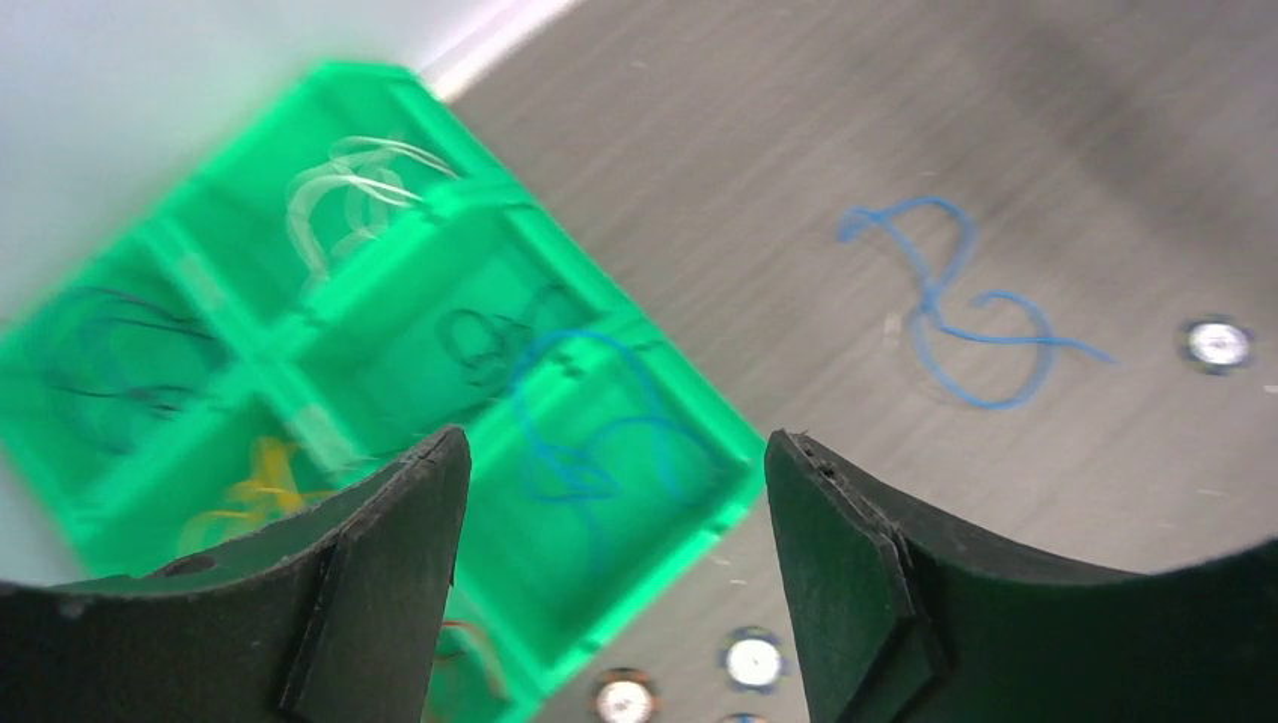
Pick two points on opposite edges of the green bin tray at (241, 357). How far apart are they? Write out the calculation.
Physical size ≈ 35.9 cm
Edges: (152, 213), (581, 668)
Size in the image = √((581 − 152)² + (668 − 213)²) = 625 px
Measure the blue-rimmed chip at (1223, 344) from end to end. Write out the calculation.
Physical size ≈ 4.5 cm
Edges: (1179, 344), (1251, 344)
Size in the image = 1251 − 1179 = 72 px
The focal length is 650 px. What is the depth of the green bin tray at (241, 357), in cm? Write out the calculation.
Depth = focal length × physical size ÷ size in the image = 650 × 35.9 ÷ 625 = 37.3 cm
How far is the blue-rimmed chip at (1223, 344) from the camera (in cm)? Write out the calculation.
Depth = focal length × physical size ÷ size in the image = 650 × 4.5 ÷ 72 = 40.6 cm
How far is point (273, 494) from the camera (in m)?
0.413
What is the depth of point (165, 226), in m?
0.380
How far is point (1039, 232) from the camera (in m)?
0.434
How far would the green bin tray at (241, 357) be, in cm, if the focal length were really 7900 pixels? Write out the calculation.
Depth = focal length × physical size ÷ size in the image = 7900 × 35.9 ÷ 625 = 453.8 cm
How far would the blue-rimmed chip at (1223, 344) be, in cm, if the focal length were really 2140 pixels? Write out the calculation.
Depth = focal length × physical size ÷ size in the image = 2140 × 4.5 ÷ 72 = 133.8 cm
